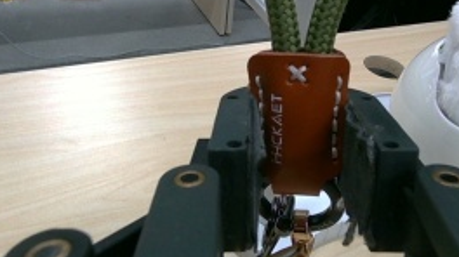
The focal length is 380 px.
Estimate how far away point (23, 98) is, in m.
0.309
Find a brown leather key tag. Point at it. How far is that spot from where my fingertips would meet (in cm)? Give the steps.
Where the fingertips would meet: at (298, 117), depth ≈ 11.4 cm
Brown leather key tag: at (298, 85), depth ≈ 9.6 cm
Forward = object depth - fingertip depth = 9.6 - 11.4 = -1.8 cm
Right of the fingertips ≈ -0.1 cm
Down from the fingertips ≈ -0.9 cm
Straight-line distance = √(forward² + right² + down²) = √((-1.8)² + (-0.1)² + (-0.9)²) = 2.0 cm
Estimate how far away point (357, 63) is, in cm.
43.0
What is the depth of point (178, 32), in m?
1.837
